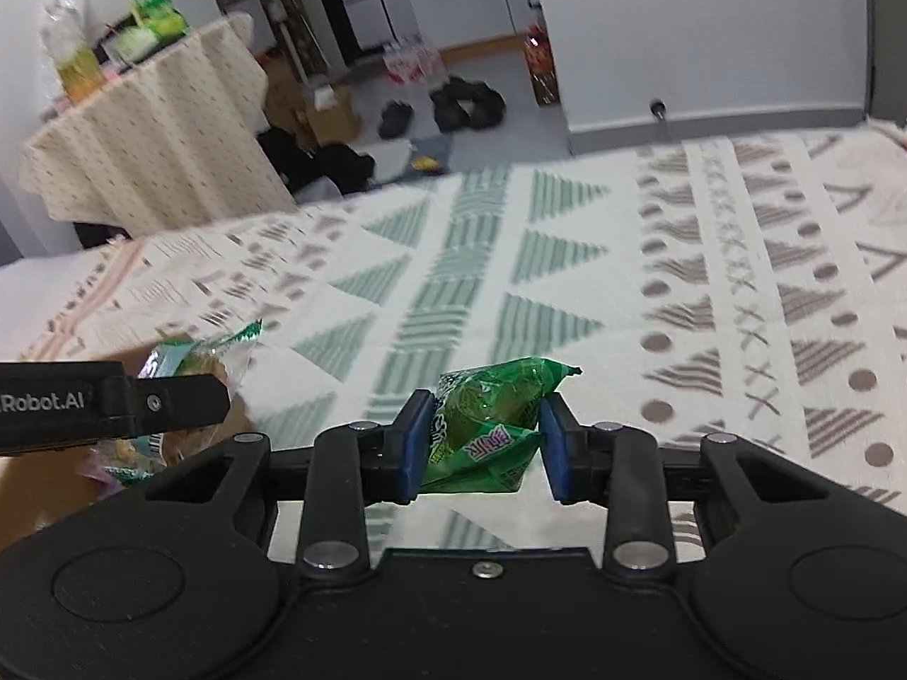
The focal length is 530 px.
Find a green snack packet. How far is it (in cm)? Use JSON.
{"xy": [482, 434], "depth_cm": 12.9}
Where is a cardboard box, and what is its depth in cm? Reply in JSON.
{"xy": [337, 124], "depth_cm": 200.4}
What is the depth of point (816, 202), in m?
0.355
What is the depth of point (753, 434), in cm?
24.6
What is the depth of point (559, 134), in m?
1.637
